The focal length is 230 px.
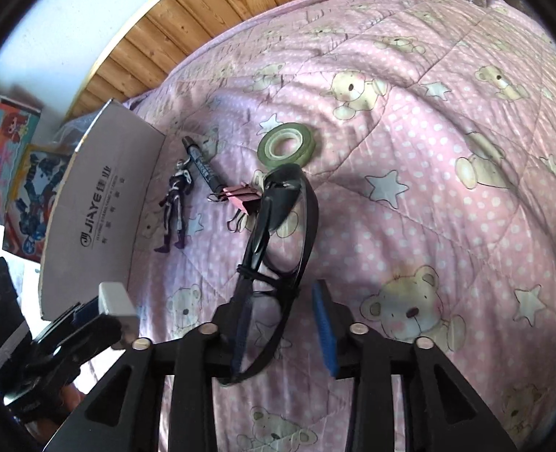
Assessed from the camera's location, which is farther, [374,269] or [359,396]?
[374,269]

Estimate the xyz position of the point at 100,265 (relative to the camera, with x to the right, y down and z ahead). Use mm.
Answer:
(-217, 48, 208)

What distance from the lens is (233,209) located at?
0.621 ft

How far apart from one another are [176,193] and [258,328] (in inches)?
6.46

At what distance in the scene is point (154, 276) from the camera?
214 mm

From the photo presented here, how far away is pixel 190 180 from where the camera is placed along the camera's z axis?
23.1cm

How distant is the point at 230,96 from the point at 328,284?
260 mm

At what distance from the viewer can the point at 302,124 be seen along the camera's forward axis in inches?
7.24

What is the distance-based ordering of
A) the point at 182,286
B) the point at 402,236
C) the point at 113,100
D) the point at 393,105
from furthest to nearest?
the point at 113,100, the point at 182,286, the point at 393,105, the point at 402,236

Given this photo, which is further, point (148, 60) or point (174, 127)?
point (148, 60)

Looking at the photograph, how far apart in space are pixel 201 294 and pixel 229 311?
0.100 m

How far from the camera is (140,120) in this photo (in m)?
0.268

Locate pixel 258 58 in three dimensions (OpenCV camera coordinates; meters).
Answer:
(-0.030, -0.253, 0.271)

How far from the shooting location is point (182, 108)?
33.1cm

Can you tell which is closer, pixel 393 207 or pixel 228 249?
pixel 393 207

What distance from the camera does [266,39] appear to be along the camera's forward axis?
297mm

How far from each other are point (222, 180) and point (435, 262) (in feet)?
0.614

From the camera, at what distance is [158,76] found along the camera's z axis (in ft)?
1.598

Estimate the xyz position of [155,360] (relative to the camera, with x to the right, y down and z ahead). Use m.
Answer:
(-0.044, 0.048, 0.062)

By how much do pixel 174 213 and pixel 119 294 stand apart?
0.124 meters

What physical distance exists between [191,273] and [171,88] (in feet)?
1.523

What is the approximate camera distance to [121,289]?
0.127 metres

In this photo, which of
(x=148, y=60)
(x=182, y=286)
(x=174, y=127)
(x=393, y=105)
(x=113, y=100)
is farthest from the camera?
(x=148, y=60)
